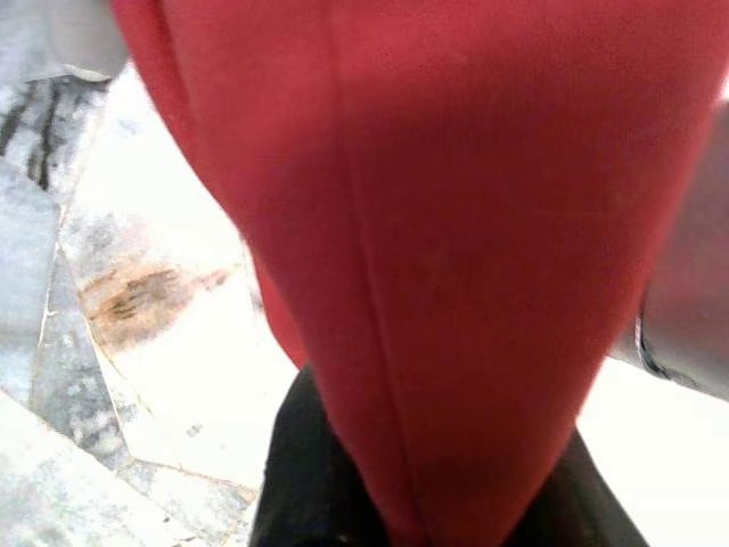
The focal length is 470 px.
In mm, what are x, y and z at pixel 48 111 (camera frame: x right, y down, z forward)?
(-442, -223, 634)

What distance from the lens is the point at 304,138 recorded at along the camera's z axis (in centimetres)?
6.7

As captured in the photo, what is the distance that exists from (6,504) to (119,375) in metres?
0.272

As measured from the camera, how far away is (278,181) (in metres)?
0.068

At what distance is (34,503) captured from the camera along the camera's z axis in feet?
2.282

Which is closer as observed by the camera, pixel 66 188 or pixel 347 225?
pixel 347 225

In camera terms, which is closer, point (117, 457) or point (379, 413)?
point (379, 413)

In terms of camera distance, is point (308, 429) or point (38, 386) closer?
point (308, 429)

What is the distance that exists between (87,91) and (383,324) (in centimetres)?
73.2

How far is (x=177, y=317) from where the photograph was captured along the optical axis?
66.1 centimetres

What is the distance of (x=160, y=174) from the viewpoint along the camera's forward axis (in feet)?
2.100

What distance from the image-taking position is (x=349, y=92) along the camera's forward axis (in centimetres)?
6.1

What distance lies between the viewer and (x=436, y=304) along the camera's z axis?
0.066 meters

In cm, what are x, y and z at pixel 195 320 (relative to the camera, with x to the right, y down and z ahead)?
(-24.7, 7.0, 66.1)

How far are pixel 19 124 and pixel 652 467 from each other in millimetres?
1024

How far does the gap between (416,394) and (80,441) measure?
794mm

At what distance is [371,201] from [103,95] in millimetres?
711

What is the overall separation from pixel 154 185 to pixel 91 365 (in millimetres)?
281

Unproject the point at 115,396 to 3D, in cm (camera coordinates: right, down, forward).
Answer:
(-37.1, 18.2, 67.6)

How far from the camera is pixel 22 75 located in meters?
0.630

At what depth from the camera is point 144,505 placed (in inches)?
27.26
